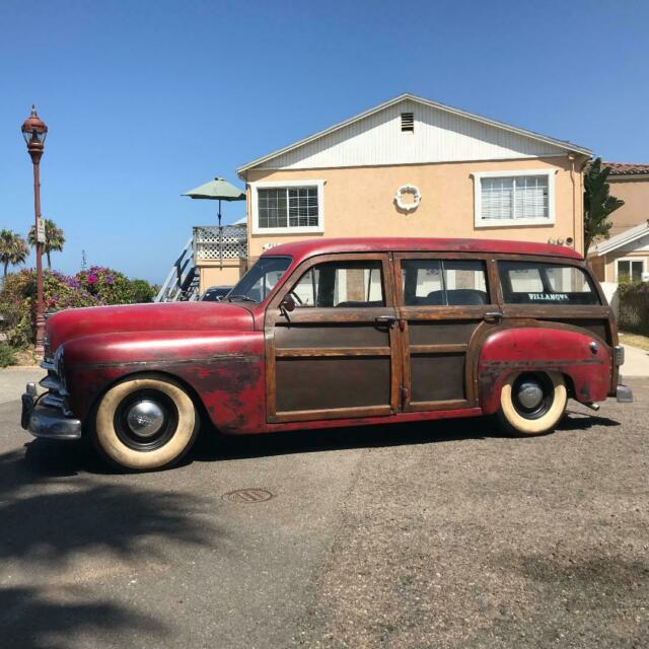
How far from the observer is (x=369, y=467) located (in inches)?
197

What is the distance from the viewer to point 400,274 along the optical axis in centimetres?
559

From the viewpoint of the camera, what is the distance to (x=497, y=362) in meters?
5.68

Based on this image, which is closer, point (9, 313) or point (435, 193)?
point (9, 313)

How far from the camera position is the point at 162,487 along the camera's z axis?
177 inches

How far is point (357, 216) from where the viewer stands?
2005 centimetres

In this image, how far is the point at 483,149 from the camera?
64.0 ft

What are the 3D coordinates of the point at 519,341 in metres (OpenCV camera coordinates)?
(1.76, 0.15, 5.75)

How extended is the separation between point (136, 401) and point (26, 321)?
993 cm

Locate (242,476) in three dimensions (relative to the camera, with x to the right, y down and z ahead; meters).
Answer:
(-0.61, 1.14, 4.79)

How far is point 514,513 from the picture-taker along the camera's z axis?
3.94m

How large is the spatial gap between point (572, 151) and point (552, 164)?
2.19 ft

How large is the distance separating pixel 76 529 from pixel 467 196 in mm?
17708

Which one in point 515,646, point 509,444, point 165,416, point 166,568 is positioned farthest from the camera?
point 509,444

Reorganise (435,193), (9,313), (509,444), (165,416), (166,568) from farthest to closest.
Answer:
(435,193) → (9,313) → (509,444) → (165,416) → (166,568)

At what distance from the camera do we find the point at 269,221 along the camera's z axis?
20.5 metres

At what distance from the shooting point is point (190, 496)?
168 inches

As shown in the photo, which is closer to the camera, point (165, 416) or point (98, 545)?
point (98, 545)

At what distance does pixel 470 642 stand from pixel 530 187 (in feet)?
61.3

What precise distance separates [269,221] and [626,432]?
1566 cm

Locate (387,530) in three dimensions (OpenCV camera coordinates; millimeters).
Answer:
(365, 1188, 3678)

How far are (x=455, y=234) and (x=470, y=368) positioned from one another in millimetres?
14936

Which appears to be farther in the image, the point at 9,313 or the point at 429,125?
the point at 429,125
